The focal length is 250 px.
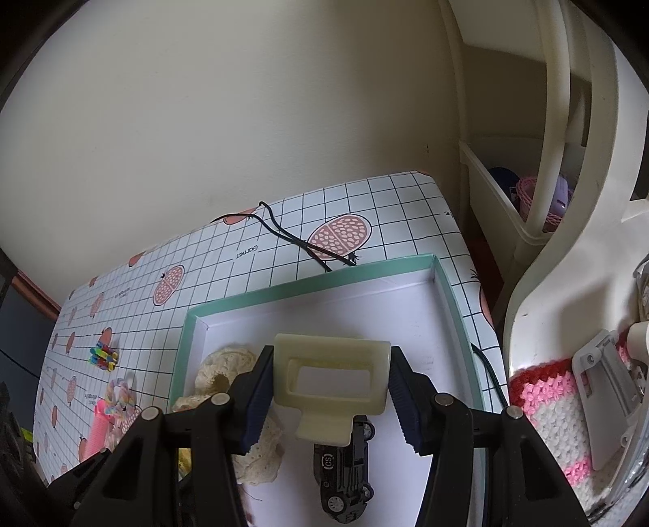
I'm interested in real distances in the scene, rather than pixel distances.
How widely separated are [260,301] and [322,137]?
26.1cm

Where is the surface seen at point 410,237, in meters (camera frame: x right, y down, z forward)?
(0.078, -0.047, 0.229)

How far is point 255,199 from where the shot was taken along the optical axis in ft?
1.35

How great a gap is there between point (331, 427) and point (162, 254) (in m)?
0.42

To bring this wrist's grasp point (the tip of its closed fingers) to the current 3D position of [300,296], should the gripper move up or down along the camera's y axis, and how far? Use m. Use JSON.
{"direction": "up", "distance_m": 0.028}

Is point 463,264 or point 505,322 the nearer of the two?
point 505,322

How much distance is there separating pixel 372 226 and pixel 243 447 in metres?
0.23

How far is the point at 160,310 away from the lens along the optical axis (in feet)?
0.95

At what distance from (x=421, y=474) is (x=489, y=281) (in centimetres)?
31.0

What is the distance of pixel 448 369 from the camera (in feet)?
0.49

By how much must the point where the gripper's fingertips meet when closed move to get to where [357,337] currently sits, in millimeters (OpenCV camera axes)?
(20, 2, 54)

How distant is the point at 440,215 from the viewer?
23.4 centimetres

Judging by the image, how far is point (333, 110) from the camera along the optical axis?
28.4 cm

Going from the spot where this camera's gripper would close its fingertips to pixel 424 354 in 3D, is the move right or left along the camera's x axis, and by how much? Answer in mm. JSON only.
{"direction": "right", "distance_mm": 65}

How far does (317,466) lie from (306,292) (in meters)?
0.13

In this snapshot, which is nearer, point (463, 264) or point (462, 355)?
point (462, 355)

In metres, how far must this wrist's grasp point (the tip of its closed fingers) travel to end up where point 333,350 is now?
0.03

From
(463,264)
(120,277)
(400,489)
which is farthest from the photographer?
(120,277)

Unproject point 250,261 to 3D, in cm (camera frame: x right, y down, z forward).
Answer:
(-9.2, -2.8, 27.9)

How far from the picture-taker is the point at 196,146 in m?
0.32

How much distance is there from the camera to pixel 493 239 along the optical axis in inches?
11.03

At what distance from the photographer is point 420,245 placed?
220mm

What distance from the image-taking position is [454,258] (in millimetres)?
201

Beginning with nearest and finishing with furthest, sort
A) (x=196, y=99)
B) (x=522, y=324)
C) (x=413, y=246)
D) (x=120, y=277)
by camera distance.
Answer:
(x=522, y=324), (x=413, y=246), (x=196, y=99), (x=120, y=277)

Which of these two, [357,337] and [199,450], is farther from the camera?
[357,337]

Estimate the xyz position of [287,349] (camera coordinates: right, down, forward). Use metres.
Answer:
(-0.018, 0.028, 0.107)

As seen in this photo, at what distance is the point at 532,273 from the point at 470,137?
0.28 m
